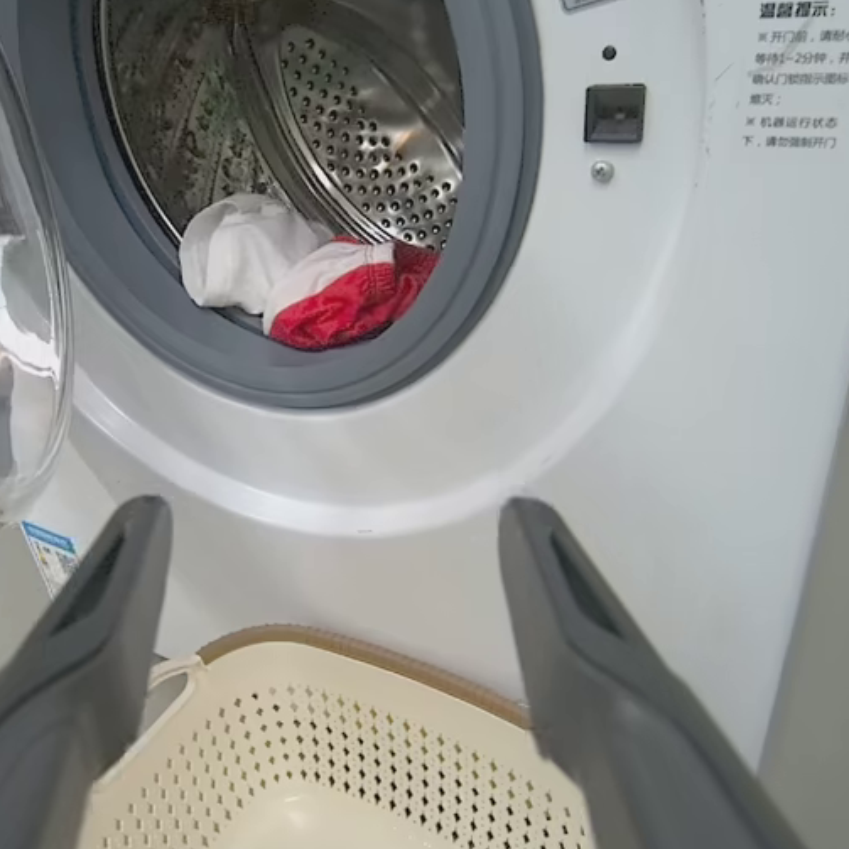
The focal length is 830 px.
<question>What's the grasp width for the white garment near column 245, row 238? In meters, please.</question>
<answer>0.09 m</answer>
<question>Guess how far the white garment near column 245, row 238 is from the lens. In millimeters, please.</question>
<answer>562 mm</answer>
